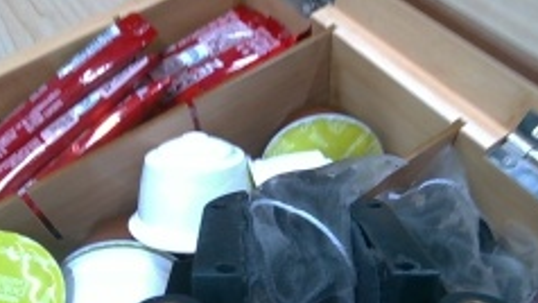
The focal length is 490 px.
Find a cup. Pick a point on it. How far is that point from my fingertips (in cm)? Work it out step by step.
Where the fingertips would meet: at (289, 225), depth ~ 11.2 cm
Cup: at (195, 168), depth ~ 16.8 cm
Forward = object depth - fingertip depth = 16.8 - 11.2 = 5.6 cm
Right of the fingertips ~ -2.7 cm
Down from the fingertips ~ -1.6 cm
Distance = sqrt(forward**2 + right**2 + down**2) = sqrt(5.6**2 + (-2.7)**2 + (-1.6)**2) = 6.4 cm
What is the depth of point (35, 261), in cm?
16.6
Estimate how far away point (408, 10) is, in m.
0.19
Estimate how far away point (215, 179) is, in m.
0.17
